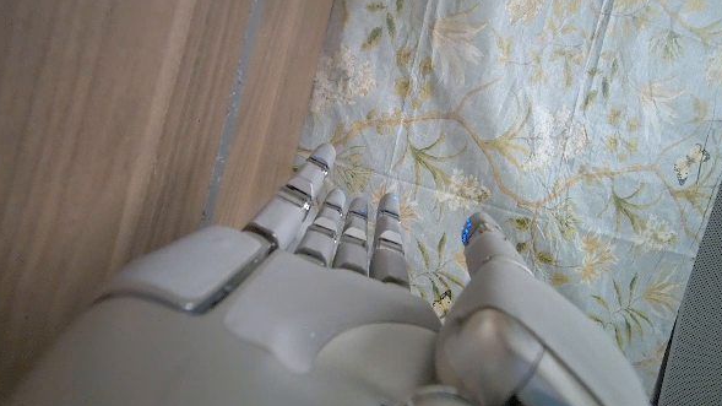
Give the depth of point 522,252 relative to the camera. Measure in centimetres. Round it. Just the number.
53
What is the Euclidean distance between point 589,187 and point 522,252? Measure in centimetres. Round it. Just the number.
18
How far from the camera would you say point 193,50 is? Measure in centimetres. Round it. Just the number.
17
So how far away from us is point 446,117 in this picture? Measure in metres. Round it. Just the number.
0.50
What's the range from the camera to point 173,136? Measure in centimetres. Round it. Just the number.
17
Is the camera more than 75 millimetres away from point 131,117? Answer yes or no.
Yes.
